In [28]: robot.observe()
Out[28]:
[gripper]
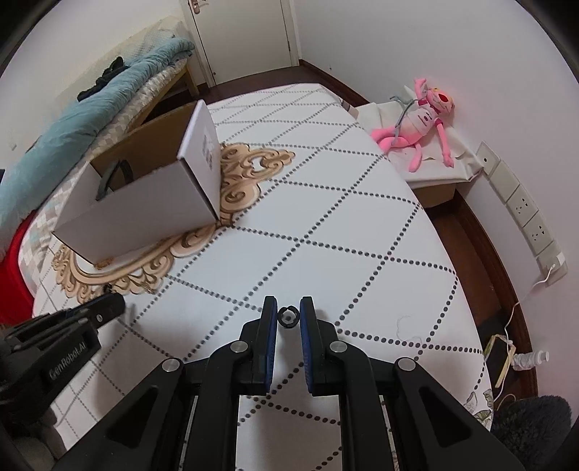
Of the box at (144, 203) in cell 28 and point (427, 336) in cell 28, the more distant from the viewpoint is the box at (144, 203) in cell 28.
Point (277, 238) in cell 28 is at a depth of 6.6 inches.
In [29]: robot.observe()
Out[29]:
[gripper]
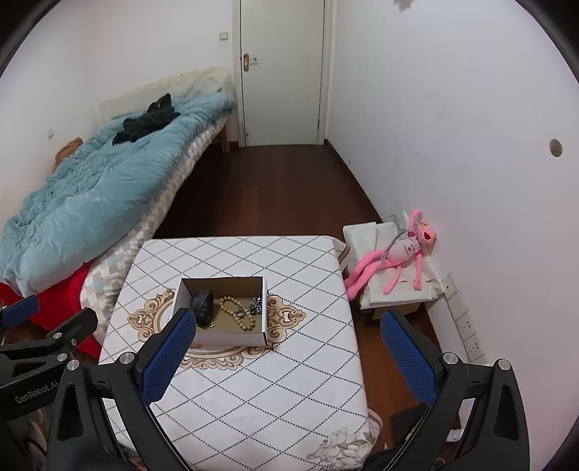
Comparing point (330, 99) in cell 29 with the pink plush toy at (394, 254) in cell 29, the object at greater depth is point (330, 99) in cell 29.
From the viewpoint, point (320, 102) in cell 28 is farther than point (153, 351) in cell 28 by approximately 5.6 inches.
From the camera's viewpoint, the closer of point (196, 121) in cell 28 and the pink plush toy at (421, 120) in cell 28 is point (196, 121) in cell 28.
